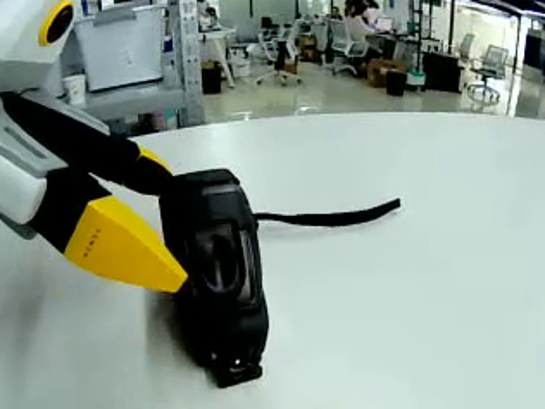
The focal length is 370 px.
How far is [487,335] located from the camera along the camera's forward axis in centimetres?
19.2

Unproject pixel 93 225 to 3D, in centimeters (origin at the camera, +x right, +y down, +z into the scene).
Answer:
(-6.6, 0.7, 12.4)

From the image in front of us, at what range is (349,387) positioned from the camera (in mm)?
168

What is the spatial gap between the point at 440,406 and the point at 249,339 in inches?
4.26

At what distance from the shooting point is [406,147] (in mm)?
470

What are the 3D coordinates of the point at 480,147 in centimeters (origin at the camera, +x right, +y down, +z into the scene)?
(32.3, -9.6, 49.9)

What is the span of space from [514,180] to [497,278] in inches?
9.10

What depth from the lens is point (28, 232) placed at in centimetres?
13.2

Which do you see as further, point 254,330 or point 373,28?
point 373,28

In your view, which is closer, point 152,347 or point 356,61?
point 152,347

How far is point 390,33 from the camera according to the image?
14.911 feet

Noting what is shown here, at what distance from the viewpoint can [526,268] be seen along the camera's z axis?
249 millimetres

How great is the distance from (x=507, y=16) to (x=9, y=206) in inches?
287.83

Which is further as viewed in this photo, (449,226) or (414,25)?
(414,25)

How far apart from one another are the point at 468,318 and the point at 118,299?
0.234 meters

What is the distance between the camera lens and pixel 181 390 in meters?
0.165

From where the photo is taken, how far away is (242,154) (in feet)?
1.438

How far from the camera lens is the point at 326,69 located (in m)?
4.978

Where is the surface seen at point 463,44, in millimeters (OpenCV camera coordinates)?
(3042, -2623, 4862)

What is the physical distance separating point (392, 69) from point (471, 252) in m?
4.371

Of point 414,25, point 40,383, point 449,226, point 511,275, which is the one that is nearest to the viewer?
point 40,383

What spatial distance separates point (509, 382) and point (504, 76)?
5998 millimetres

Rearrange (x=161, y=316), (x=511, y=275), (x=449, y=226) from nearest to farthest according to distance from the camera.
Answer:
(x=161, y=316)
(x=511, y=275)
(x=449, y=226)
